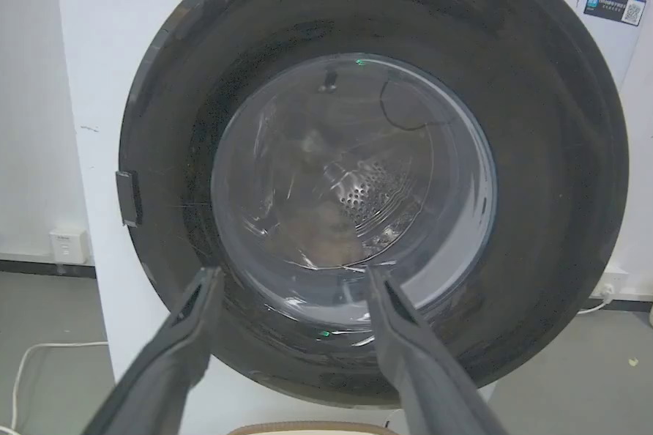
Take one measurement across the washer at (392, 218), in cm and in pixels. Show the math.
Actual size ≈ 56.2 cm
Edges: (89, 218), (621, 218)
Size in pixels = 621 - 89 = 532 px
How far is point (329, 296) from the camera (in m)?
0.505
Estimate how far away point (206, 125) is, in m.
0.392
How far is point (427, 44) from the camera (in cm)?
33.1
